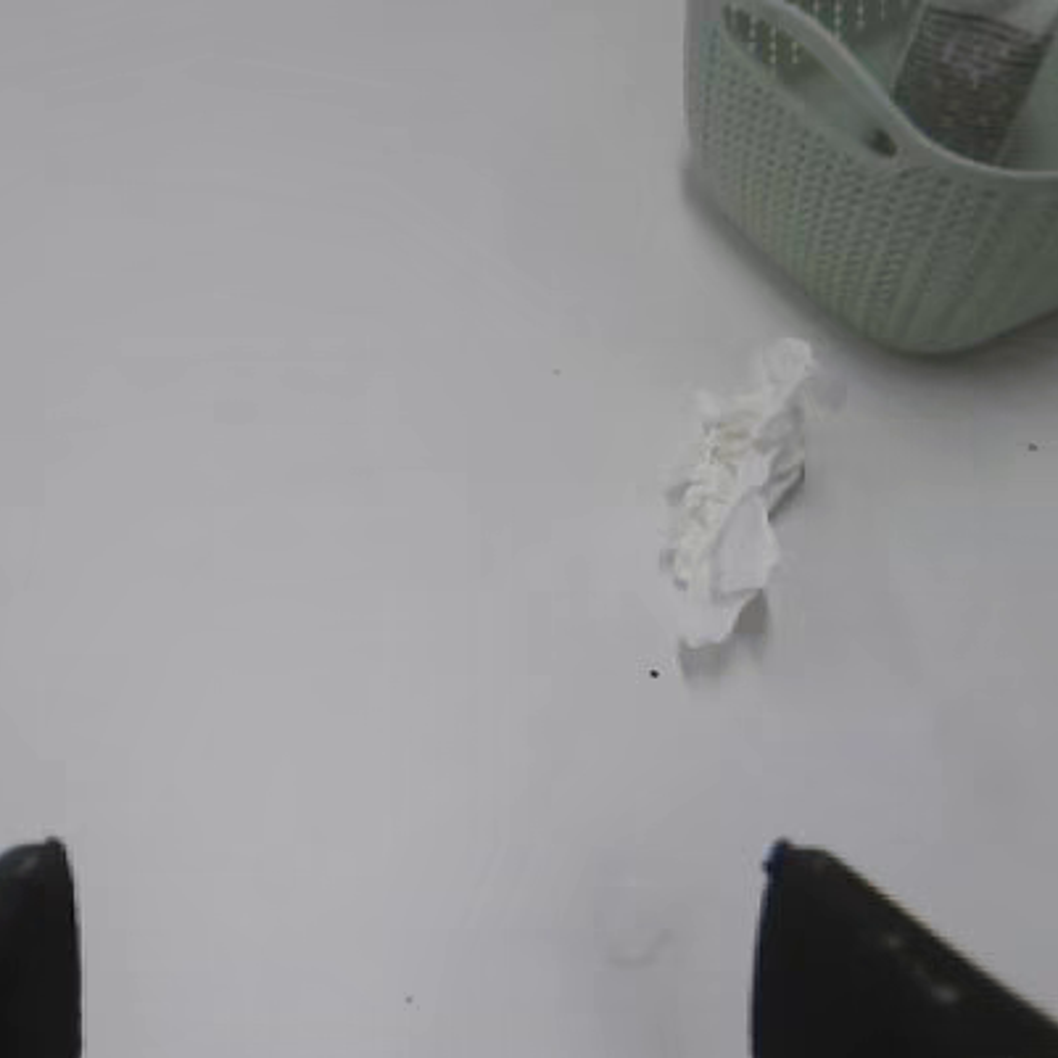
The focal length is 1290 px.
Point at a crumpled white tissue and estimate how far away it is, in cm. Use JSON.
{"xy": [732, 481], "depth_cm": 37.8}
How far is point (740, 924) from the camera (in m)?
0.338
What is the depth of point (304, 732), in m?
0.368
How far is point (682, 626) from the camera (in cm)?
36.8
